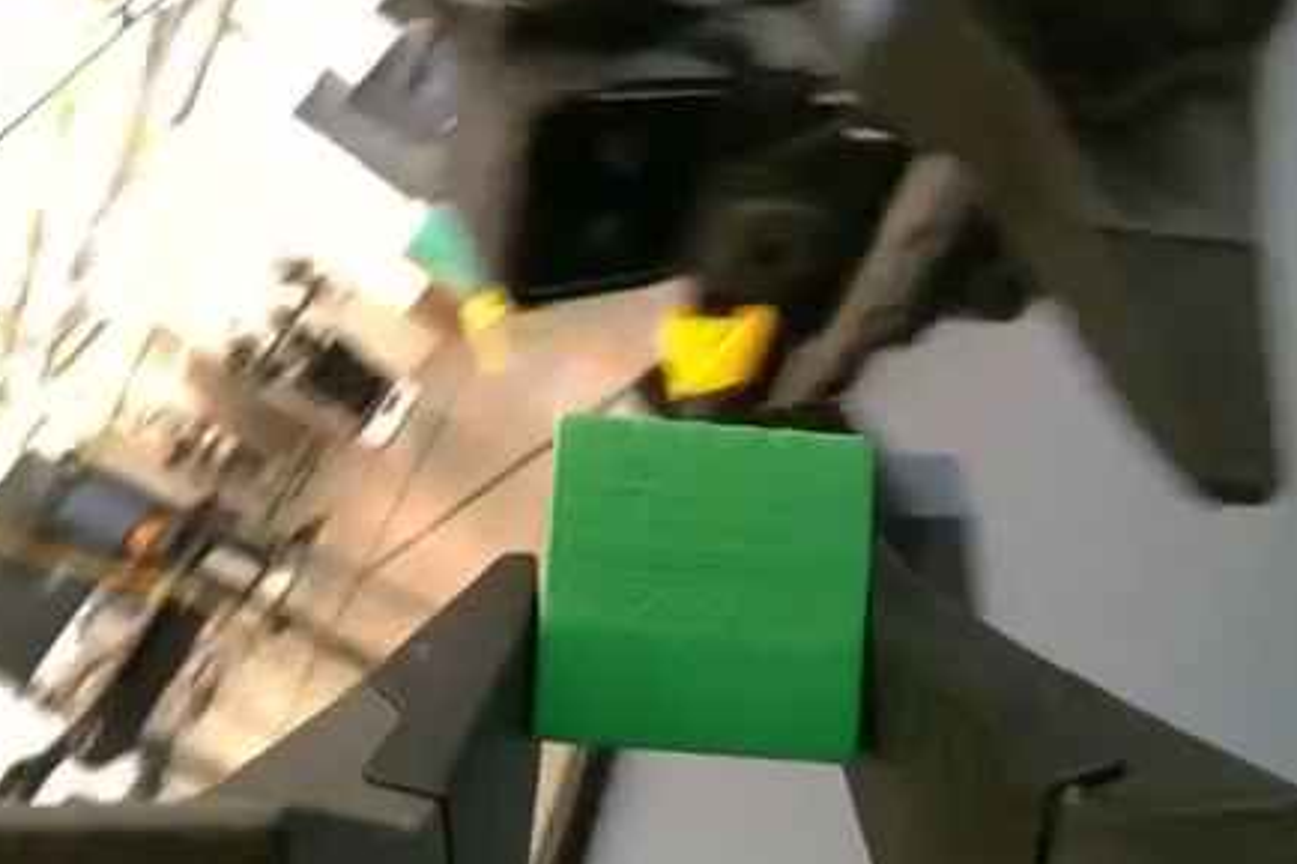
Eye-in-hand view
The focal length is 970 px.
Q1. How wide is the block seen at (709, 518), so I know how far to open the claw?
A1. For the block seen at (709, 518), the width is 2.9 centimetres.

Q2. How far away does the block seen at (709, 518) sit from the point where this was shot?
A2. Looking through the camera, the block seen at (709, 518) is about 8.8 centimetres away.

